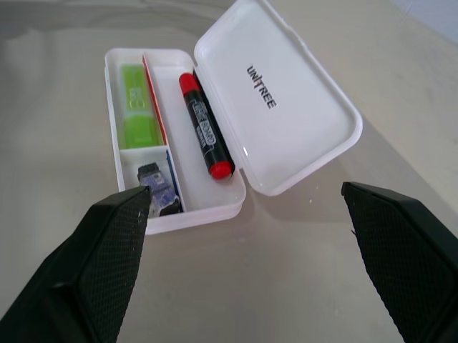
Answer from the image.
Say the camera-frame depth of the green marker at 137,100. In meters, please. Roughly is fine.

0.25m

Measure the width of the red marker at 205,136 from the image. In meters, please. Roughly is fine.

0.02m

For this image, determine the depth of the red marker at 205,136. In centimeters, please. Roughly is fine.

23cm

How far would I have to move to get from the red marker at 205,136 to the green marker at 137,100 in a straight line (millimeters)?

73mm

